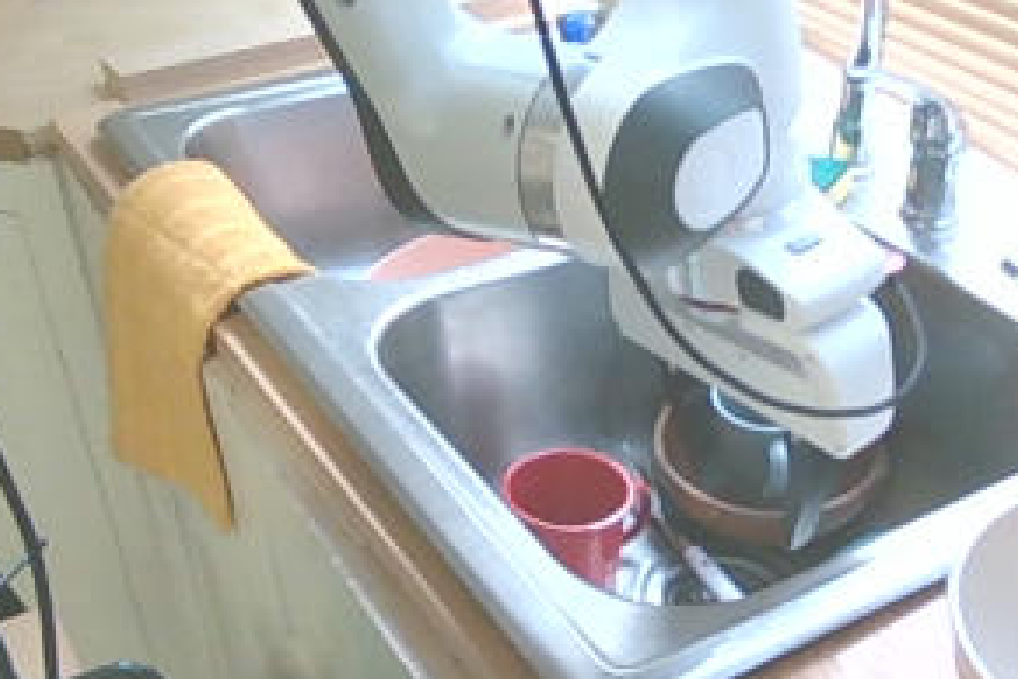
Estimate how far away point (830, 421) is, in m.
0.70
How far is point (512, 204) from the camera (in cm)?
60.5
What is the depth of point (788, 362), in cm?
71.0
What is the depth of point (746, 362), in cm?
73.8
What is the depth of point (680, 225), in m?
0.59
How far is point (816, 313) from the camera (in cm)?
66.0
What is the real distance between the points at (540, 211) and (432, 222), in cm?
7.7
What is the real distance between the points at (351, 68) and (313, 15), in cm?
3.0
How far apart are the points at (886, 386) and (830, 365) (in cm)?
4.2
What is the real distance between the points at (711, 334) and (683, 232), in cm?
16.7
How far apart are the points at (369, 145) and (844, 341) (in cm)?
24.5
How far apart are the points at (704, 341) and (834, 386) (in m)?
0.11
